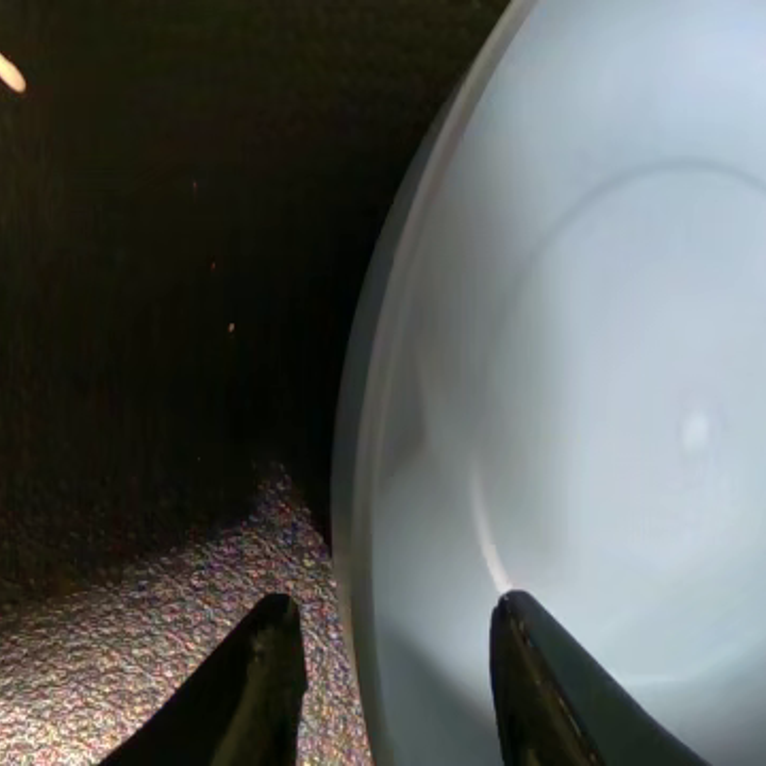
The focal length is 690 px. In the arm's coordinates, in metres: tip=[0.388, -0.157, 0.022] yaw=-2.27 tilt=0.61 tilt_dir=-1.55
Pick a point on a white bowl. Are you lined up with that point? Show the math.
White bowl: at (707, 413)
Where the gripper would land if it went straight down: (320, 569)
Error right in the image: about 0.092 m
Error up in the image: about 0.024 m
Image right, in the arm's axes = (cos(yaw), sin(yaw)) = (cos(-2.27), sin(-2.27)) = (-0.644, -0.765)
Image up, in the arm's axes = (-sin(yaw), cos(yaw)) = (0.765, -0.644)
Move = error right * image right + error up * image up = 0.092 * (-0.644, -0.765) + 0.024 * (0.765, -0.644) = (-0.041, -0.086) m
New position = tip + move = (0.388, -0.157) + (-0.041, -0.086) = (0.347, -0.243) m
Length of the move = sqrt((-0.041)^2 + (-0.086)^2) = 0.095 m
Lined up (within 0.02 m)? 0.095 >= 0.02, so no
